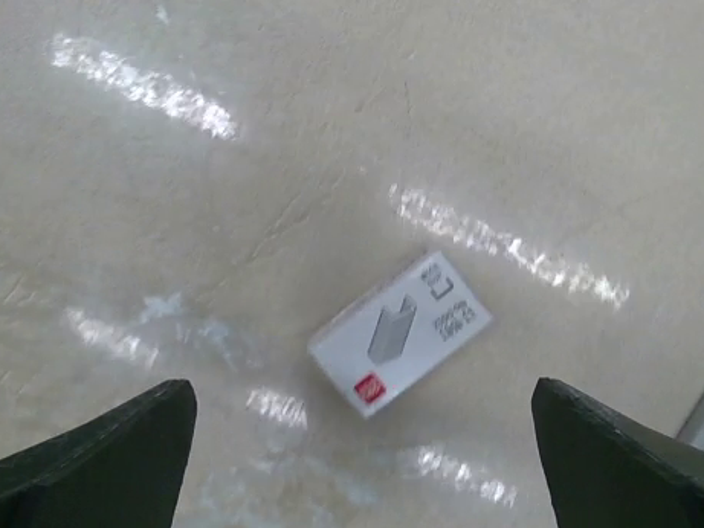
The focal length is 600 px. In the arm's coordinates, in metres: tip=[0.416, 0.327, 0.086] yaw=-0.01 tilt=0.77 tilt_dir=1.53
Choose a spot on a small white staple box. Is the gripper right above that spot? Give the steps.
Small white staple box: pixel (414, 319)
Where the gripper would land: (360, 360)
Offset right in the picture: about 0.018 m
Offset up in the picture: about 0.013 m
Picture right, in the arm's axes = (cos(yaw), sin(yaw)) = (cos(-0.01), sin(-0.01)) = (1.000, -0.010)
Picture up, in the arm's axes = (-sin(yaw), cos(yaw)) = (0.010, 1.000)
Move = offset right * picture right + offset up * picture up = 0.018 * (1.000, -0.010) + 0.013 * (0.010, 1.000) = (0.018, 0.013) m
New position = tip + move = (0.416, 0.327) + (0.018, 0.013) = (0.434, 0.340) m
Length of the move = sqrt(0.018^2 + 0.013^2) = 0.022 m
Lined up (within 0.02 m)? 0.022 >= 0.02, so no
